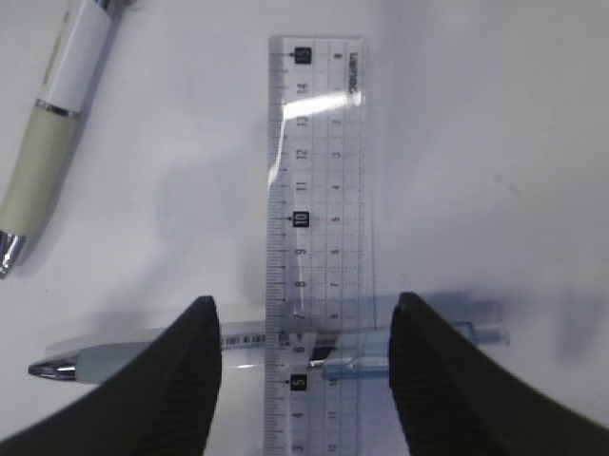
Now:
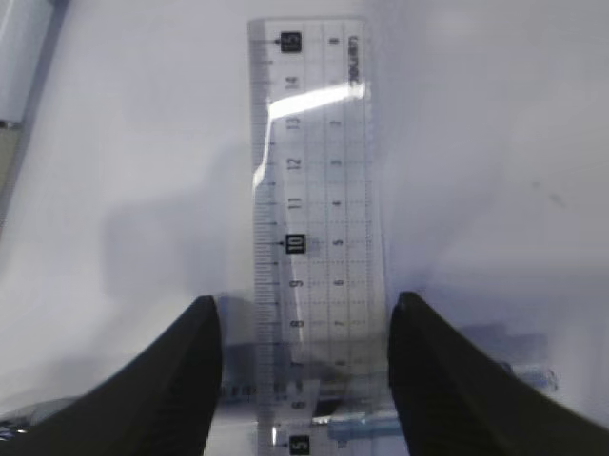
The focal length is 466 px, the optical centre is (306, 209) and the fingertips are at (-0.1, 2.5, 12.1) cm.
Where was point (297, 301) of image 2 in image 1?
[300, 265]
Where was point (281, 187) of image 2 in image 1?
[290, 173]
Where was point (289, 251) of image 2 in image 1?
[296, 225]
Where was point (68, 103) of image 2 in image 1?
[118, 98]
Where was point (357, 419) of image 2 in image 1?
[346, 363]
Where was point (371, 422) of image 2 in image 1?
[357, 366]
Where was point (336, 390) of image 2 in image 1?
[329, 340]
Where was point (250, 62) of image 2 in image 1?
[269, 70]
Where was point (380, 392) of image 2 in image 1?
[365, 342]
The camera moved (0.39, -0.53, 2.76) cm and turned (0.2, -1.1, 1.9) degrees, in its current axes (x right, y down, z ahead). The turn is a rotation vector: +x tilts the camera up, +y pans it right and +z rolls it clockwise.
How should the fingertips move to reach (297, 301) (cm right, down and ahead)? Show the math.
In image 1: (300, 265)
Lens distortion: small
With the camera's turn undone = (300, 265) rotated by (-0.2, 1.1, -1.9) degrees = (311, 267)
Parallax in y = 267 - 301 = -34 px
Pixels from centre = 267 - 209 = 58 px
Depth = (focal length * move down - pixels from centre * move ahead) / parallax = (466 * (-0.53) - 58 * 2.76) / (-34) = (-246.98 - 160.08) / (-34) = -407.06 / (-34) = 12.0 cm
Right of the camera = (x - centre x) * depth / focal length = (297 - 306) * 12.0 / 466 = -0.2 cm
Down from the camera = (y - centre y) * depth / focal length = (301 - 209) * 12.0 / 466 = 2.4 cm
Offset = (right, down, depth) - fingertips = (-0.2, 2.4, 12.0) - (-0.1, 2.5, 12.1) = (-0.1, -0.1, -0.1) cm
Is that point where the fingertips would close? yes
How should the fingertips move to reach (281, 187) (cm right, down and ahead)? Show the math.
In image 1: (290, 173)
Lens distortion: small
With the camera's turn undone = (290, 173) rotated by (-0.2, 1.1, -1.9) degrees = (298, 175)
Parallax in x = 298 - 281 = 17 px
Pixels from centre = 298 - 306 = -8 px
Depth = (focal length * move right - pixels from centre * move ahead) / parallax = (466 * 0.39 - (-8) * 2.76) / 17 = (181.74 - (-22.08)) / 17 = 203.82 / 17 = 12.0 cm
Right of the camera = (x - centre x) * depth / focal length = (281 - 306) * 12.0 / 466 = -0.6 cm
Down from the camera = (y - centre y) * depth / focal length = (187 - 209) * 12.0 / 466 = -0.6 cm
Offset = (right, down, depth) - fingertips = (-0.6, -0.6, 12.0) - (-0.1, 2.5, 12.1) = (-0.5, -3.1, -0.1) cm
Is that point where the fingertips would close? no
